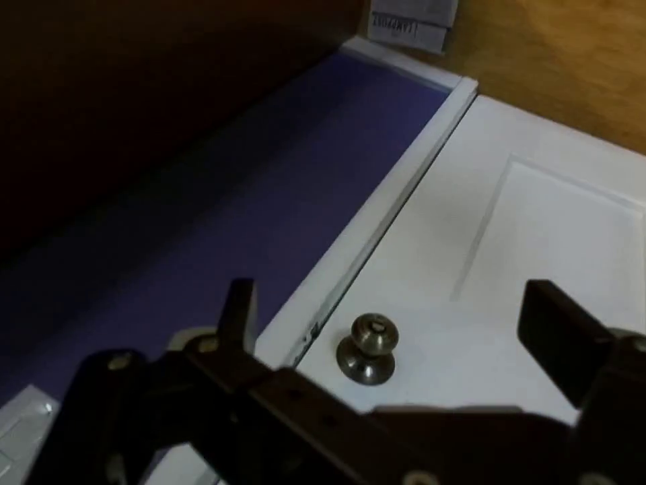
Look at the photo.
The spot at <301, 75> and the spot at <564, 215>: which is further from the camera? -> the spot at <301, 75>
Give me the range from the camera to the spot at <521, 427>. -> 94 mm
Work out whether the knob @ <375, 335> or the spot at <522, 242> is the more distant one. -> the spot at <522, 242>
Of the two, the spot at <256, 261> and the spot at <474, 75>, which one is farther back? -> the spot at <474, 75>
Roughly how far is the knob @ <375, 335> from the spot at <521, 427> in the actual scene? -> 444 mm
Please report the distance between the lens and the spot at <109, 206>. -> 670 mm
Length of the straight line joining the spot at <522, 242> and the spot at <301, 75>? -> 587 mm
